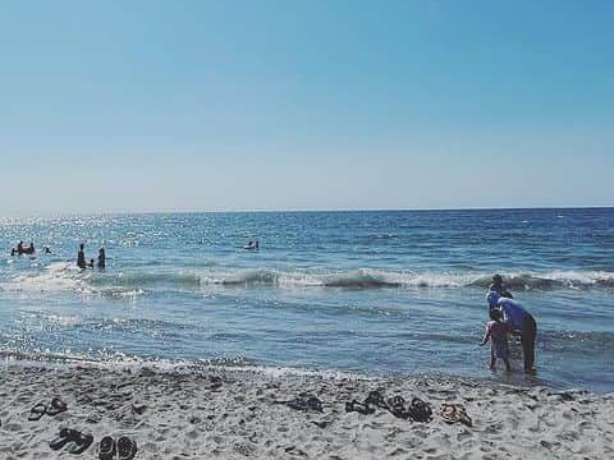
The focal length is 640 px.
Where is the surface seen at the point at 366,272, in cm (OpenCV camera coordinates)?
(244, 192, 3252)

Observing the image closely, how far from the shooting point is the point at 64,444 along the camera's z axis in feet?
23.3

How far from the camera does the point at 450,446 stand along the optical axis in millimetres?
8266

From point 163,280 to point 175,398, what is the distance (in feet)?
68.8

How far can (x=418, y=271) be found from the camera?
35.8 m

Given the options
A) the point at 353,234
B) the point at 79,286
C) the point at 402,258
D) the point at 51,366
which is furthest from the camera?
the point at 353,234

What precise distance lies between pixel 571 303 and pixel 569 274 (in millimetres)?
10212

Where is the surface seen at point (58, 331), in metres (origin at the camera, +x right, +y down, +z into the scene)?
(-6.69, 2.79, 16.67)

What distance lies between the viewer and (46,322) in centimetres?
1790

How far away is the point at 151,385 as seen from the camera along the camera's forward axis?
34.5 feet

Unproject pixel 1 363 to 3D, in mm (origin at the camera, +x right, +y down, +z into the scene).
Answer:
(-6085, 2730, 12246)

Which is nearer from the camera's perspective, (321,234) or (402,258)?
(402,258)

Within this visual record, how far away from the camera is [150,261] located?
43.2 m

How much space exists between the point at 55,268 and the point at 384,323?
22.2m

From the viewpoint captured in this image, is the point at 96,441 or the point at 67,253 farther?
the point at 67,253

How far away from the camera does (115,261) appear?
4404 centimetres

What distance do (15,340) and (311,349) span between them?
23.5 ft

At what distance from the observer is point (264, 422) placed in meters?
8.80

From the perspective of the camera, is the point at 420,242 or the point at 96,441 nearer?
the point at 96,441

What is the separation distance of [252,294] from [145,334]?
30.7 feet

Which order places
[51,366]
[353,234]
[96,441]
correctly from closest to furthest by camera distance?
1. [96,441]
2. [51,366]
3. [353,234]

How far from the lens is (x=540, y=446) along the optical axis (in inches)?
336

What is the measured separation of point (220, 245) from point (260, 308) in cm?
4164
